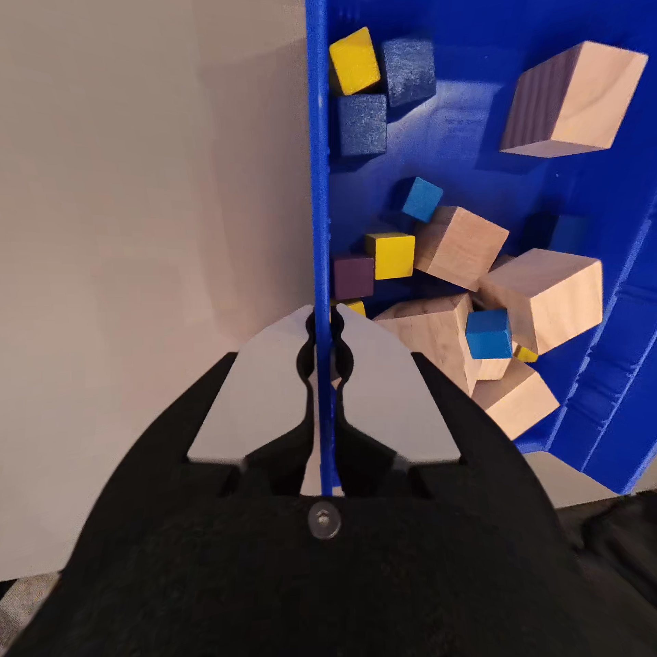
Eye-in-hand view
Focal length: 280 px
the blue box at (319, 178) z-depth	9 cm
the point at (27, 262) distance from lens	16 cm
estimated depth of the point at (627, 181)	17 cm
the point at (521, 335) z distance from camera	16 cm
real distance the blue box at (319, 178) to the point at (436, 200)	10 cm
